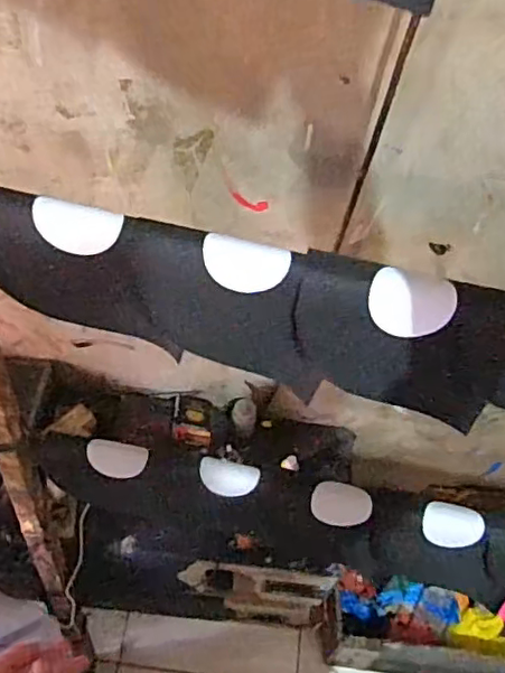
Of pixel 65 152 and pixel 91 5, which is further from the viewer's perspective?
pixel 65 152

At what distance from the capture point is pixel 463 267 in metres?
0.80

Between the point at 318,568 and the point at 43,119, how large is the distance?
2.821 ft

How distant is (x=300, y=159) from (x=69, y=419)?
2.022 ft

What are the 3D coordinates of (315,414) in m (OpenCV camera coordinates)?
(0.114, 0.144, 1.188)

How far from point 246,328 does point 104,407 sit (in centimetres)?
58.1

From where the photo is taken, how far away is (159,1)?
0.59 meters

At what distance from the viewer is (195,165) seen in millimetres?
733

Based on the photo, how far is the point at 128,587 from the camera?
1.10 m

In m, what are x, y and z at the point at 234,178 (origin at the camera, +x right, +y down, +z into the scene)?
(-0.020, -0.172, 0.748)

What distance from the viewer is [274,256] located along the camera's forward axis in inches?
22.28

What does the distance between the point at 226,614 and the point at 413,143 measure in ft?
3.16

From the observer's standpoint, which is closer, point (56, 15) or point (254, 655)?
point (56, 15)

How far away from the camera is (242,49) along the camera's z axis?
24.35 inches

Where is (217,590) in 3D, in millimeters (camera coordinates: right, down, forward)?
(-65, 477, 1188)

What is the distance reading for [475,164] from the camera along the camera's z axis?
26.66 inches

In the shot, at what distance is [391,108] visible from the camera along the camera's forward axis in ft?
2.11

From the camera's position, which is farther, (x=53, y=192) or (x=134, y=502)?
(x=134, y=502)

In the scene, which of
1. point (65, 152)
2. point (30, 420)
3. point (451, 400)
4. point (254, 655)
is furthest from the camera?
point (254, 655)

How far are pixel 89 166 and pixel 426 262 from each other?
408 mm

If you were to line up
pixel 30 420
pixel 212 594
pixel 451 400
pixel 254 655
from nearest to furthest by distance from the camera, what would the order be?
1. pixel 451 400
2. pixel 30 420
3. pixel 212 594
4. pixel 254 655

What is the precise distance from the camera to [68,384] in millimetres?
1095

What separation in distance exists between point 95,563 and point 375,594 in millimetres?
650
